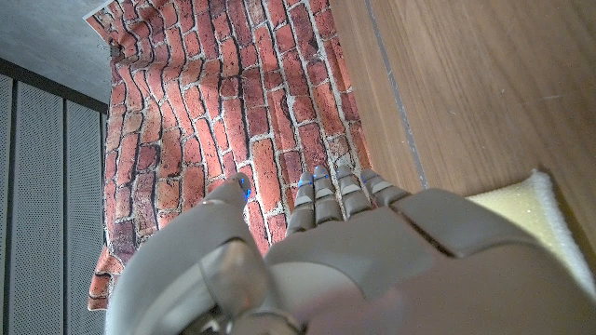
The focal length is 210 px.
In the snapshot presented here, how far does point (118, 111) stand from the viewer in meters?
0.784

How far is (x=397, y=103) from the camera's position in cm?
32.1

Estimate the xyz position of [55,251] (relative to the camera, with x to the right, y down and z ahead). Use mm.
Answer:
(-1200, 364, 1045)

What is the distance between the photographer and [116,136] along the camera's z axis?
0.733 m

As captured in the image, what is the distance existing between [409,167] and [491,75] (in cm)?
19.0

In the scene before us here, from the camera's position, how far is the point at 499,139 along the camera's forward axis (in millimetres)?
155

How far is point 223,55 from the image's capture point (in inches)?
30.24

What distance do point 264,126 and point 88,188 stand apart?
4.263 feet

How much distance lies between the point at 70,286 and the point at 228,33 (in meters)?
1.397

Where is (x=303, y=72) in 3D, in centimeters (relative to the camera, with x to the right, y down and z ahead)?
(3.1, -30.2, 67.4)

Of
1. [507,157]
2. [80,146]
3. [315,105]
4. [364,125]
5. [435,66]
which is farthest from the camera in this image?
[80,146]

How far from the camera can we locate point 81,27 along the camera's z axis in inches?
37.26

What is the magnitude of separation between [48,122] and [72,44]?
42.4 cm

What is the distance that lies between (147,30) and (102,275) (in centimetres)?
85.8

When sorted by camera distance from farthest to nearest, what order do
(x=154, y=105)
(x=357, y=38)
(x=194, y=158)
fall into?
(x=154, y=105), (x=194, y=158), (x=357, y=38)

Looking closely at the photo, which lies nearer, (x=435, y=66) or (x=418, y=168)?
(x=435, y=66)

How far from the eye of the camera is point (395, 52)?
0.290m

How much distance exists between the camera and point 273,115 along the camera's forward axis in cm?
60.6

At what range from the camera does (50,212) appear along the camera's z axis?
1055 mm

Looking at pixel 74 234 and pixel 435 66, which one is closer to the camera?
pixel 435 66

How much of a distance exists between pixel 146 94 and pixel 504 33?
37.63 inches

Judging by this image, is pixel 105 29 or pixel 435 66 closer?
pixel 435 66

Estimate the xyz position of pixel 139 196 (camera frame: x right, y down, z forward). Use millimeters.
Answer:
(-456, 64, 612)
